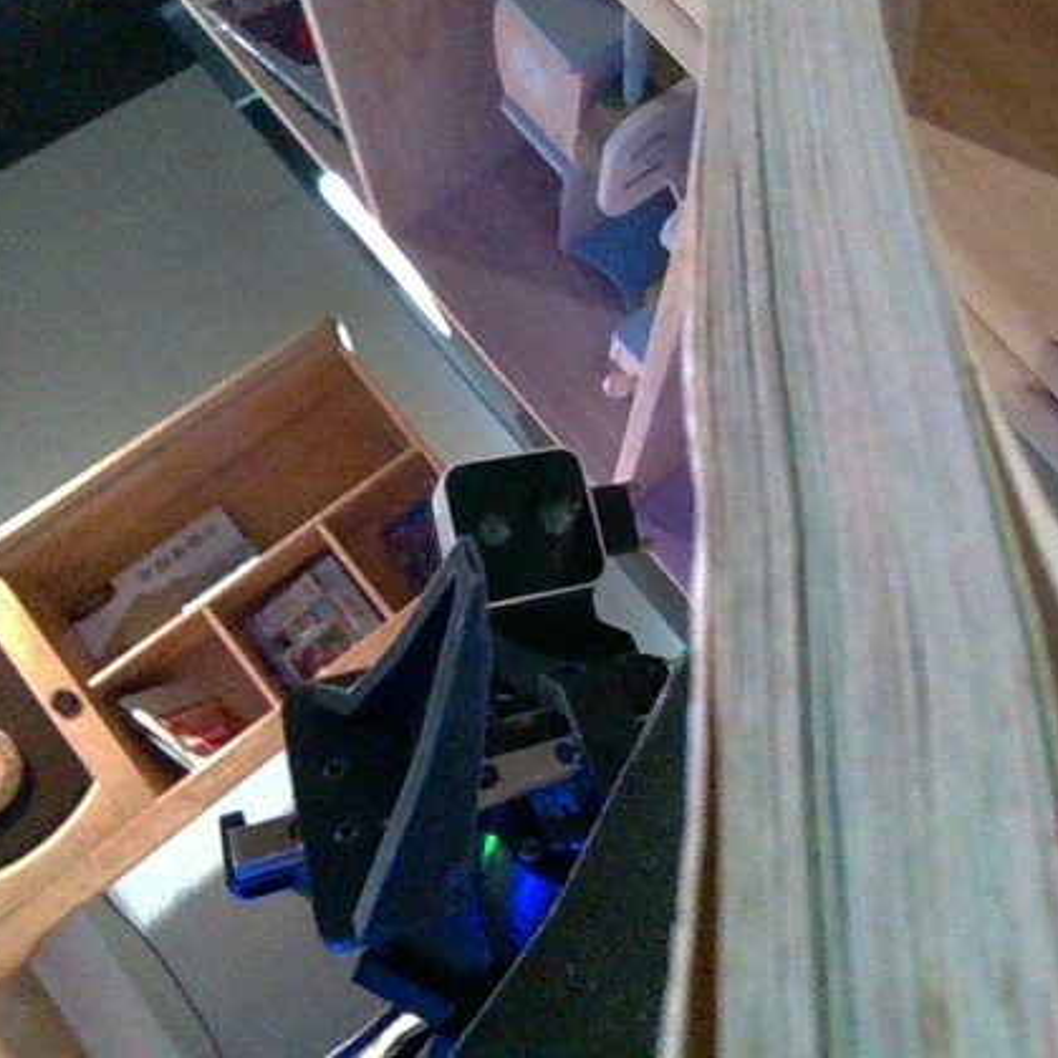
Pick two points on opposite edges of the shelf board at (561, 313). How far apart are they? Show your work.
Actual span ≈ 13.6 cm
Opposite edges: (487, 362), (608, 283)
Apparent span = √((608 - 487)² + (362 - 283)²) = 145 px
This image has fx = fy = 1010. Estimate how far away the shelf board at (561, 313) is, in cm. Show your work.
Depth = focal length × actual span / apparent span = 1010 × 13.6 / 145 = 94.7 cm
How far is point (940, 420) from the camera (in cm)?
6.9
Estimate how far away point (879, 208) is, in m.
0.074
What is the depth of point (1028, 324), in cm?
28.4
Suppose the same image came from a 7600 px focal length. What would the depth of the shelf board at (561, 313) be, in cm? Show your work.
Depth = focal length × actual span / apparent span = 7600 × 13.6 / 145 = 712.8 cm
